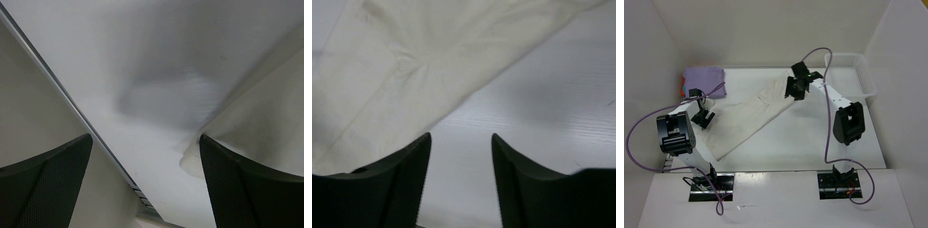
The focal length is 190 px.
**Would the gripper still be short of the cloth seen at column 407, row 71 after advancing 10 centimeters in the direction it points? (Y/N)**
Y

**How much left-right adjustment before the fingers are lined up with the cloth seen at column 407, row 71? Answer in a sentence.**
The left/right displacement of the cloth seen at column 407, row 71 relative to the tool tip is 8.7 centimeters left.

